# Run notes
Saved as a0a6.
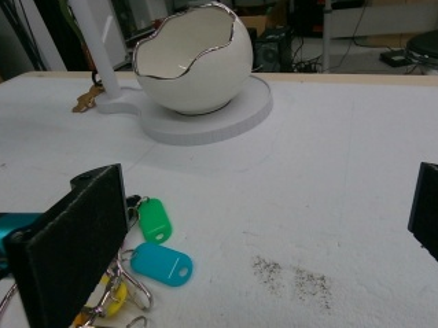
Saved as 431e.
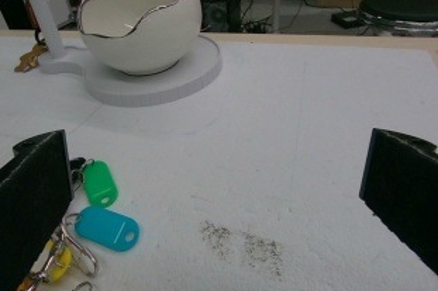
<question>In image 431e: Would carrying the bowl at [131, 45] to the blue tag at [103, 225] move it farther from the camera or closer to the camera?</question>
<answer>closer</answer>
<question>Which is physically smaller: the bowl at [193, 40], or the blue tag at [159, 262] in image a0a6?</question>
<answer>the blue tag</answer>
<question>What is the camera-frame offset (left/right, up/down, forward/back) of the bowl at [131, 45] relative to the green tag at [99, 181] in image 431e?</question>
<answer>right 1 cm, up 12 cm, forward 6 cm</answer>
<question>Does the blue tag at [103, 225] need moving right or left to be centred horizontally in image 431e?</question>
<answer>right</answer>
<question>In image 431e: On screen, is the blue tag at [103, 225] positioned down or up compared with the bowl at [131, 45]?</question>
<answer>down</answer>
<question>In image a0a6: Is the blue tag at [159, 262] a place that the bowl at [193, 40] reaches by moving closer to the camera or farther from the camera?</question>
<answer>closer</answer>
